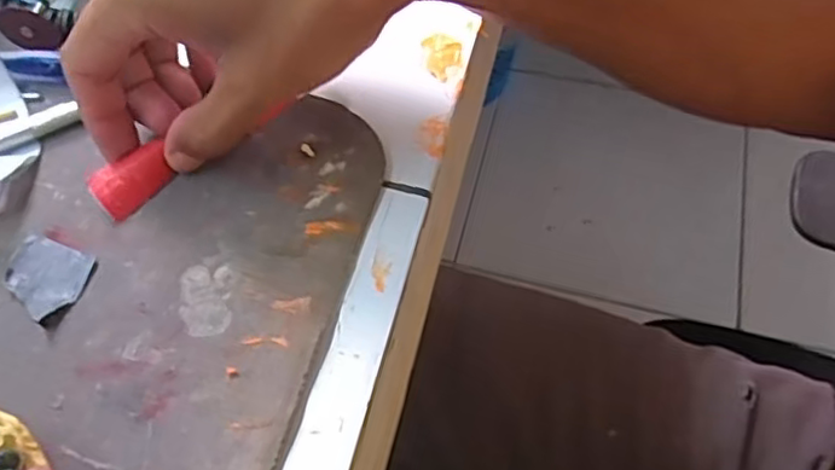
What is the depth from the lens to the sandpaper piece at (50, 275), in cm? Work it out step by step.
Opposite edges: (79, 249), (37, 324)
True size across the line of sight ≈ 2.9 cm
Size in the image = √((79 − 37)² + (324 − 249)²) = 86 px
Focal length ≈ 740 px
Depth = focal length × true size ÷ size in the image = 740 × 2.9 ÷ 86 = 25.0 cm
